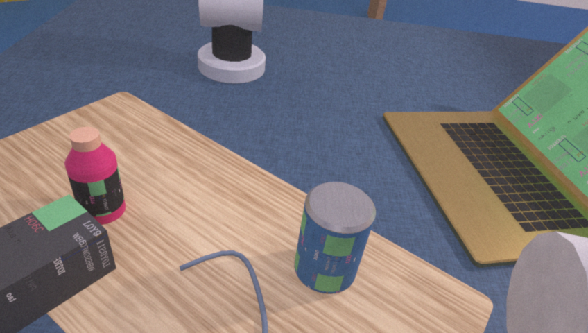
pixel (x=426, y=233) z-depth (centimetres): 56.6
the bottle at (x=95, y=175)/the laptop at (x=508, y=161) farther from lens: laptop
the can at (x=333, y=236) range from camera (centimetres): 41.1
more remote of pixel (x=70, y=153) and pixel (x=498, y=171): pixel (x=498, y=171)
